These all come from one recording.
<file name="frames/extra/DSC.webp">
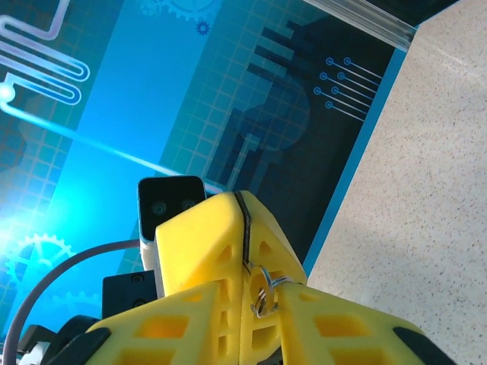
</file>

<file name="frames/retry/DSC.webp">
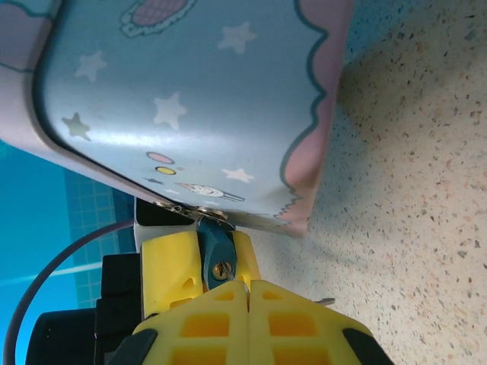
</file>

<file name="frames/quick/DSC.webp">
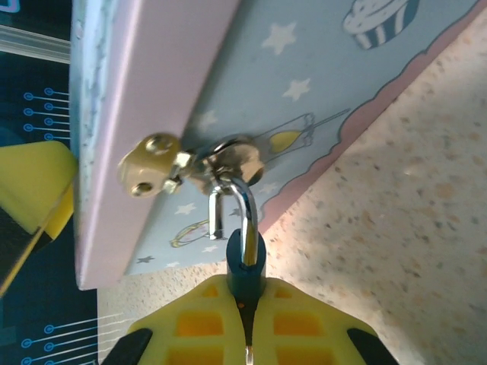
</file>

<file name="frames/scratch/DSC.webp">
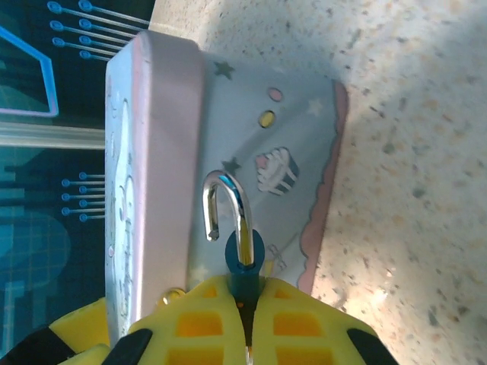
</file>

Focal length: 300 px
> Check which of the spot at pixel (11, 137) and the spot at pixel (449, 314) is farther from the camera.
The spot at pixel (11, 137) is farther.
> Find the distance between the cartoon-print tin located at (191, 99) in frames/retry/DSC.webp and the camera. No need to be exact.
The depth is 6 cm.
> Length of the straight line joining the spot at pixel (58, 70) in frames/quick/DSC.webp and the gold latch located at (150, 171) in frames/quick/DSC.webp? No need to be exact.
That's roughly 83 cm.
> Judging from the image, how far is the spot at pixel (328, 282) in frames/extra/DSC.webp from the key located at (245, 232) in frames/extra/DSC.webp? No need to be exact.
It comes to 54 cm.
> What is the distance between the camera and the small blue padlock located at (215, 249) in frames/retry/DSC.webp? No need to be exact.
Around 11 cm.
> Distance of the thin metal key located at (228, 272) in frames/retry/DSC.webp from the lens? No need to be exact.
The camera is 12 cm from the thin metal key located at (228, 272) in frames/retry/DSC.webp.
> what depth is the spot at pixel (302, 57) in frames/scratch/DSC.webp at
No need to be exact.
About 14 cm.
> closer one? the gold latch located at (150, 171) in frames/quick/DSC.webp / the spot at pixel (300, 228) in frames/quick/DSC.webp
The gold latch located at (150, 171) in frames/quick/DSC.webp is nearer.
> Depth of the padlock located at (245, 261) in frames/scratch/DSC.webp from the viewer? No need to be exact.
The depth is 8 cm.
